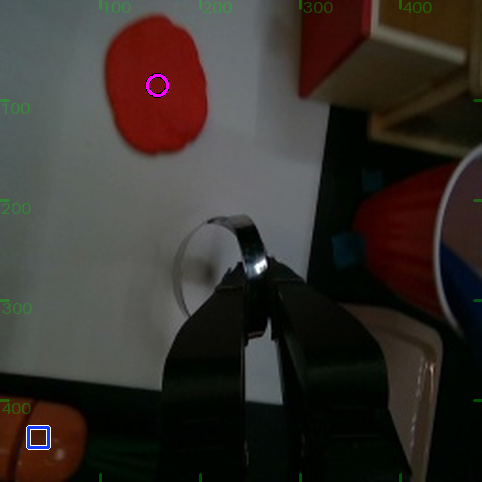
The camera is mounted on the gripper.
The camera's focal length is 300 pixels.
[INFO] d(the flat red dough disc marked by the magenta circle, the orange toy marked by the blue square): 7.8 in.
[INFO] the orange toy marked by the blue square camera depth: 7.6 in.
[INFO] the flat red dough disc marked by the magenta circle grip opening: 2.7 in.
